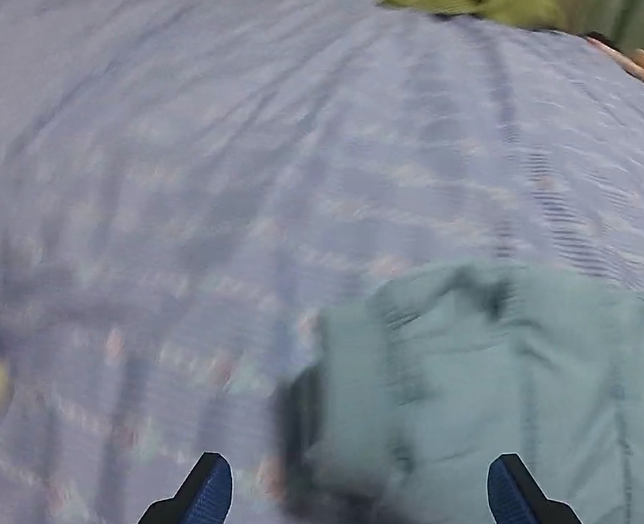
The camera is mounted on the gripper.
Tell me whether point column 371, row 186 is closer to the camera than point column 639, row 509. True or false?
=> false
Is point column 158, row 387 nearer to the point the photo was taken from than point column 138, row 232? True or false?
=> true
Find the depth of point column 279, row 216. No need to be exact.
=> around 12 inches
